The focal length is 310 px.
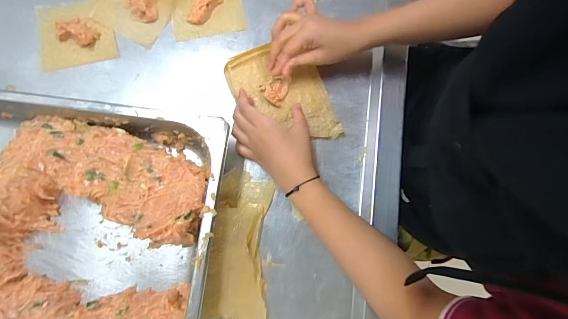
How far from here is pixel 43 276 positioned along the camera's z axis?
37.9 cm

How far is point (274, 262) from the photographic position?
0.411 meters

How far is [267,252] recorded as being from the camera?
1.358 feet

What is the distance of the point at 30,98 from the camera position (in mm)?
369

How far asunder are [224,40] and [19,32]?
13.14 inches

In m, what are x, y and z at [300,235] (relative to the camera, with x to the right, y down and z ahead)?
(0.021, 0.104, 0.425)

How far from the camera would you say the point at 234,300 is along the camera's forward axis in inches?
14.90

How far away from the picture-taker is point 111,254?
0.398m

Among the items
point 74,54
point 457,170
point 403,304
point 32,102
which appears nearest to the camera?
point 457,170

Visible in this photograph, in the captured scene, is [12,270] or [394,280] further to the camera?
[12,270]

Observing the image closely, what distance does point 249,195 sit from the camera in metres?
0.423

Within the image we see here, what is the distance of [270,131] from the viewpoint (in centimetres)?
38.4

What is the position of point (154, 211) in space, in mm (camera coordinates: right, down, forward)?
(-165, 65, 379)

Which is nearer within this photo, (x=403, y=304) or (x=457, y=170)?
(x=457, y=170)

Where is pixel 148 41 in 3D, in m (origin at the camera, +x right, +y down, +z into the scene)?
(-0.213, -0.185, 0.465)

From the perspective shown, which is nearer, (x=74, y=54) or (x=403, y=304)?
(x=403, y=304)

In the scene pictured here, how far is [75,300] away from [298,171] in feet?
1.059

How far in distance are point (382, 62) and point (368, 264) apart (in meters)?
0.309

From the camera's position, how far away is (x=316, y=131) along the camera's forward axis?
0.441 meters

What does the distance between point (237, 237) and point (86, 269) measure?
0.204 m

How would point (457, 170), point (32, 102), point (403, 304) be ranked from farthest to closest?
point (32, 102)
point (403, 304)
point (457, 170)

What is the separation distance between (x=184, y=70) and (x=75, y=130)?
17.3cm

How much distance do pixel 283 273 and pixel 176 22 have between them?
1.342 ft
